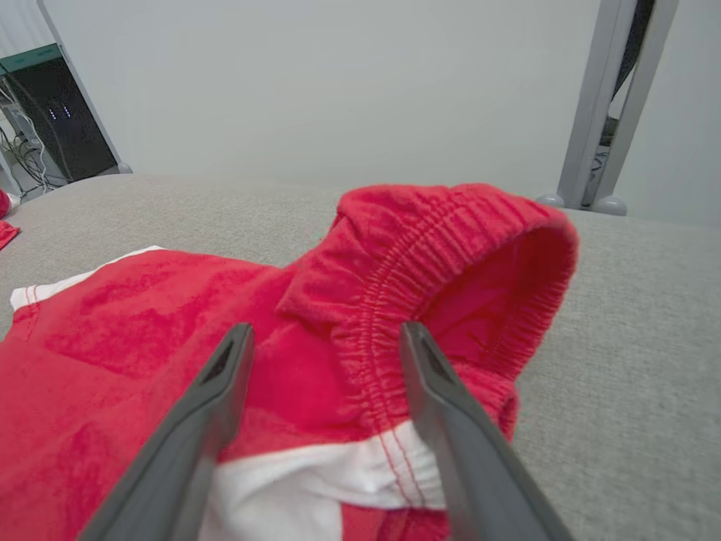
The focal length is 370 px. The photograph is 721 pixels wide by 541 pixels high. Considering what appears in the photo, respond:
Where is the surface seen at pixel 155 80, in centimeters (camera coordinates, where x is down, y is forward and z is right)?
(-38.4, 72.9, -41.4)

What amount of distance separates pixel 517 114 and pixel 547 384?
453 mm

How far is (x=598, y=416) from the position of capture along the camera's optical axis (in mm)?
139

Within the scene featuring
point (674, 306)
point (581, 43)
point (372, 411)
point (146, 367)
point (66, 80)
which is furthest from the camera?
point (66, 80)

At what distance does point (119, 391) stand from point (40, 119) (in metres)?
1.600

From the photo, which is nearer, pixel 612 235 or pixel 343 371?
pixel 343 371

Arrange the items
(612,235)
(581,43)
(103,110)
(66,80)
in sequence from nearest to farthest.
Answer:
(612,235)
(581,43)
(103,110)
(66,80)

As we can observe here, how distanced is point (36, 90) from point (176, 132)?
0.824m

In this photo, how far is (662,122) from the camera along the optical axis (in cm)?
46.0

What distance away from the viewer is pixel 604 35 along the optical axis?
437 millimetres

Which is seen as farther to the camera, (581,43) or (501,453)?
(581,43)

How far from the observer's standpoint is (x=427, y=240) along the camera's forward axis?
0.345 ft

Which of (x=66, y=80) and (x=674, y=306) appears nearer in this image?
(x=674, y=306)

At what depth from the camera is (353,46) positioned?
21.47 inches

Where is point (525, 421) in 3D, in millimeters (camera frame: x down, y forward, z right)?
(56, 138, 60)

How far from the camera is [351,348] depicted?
10.2cm

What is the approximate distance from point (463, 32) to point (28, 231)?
54.5 centimetres

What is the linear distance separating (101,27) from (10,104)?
32.49 inches

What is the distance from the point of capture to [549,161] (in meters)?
0.527

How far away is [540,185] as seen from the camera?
548mm

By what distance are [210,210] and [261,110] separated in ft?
1.344

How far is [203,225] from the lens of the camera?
303 millimetres

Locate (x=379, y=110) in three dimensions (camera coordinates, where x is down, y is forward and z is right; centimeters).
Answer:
(-24.0, 58.0, 2.6)
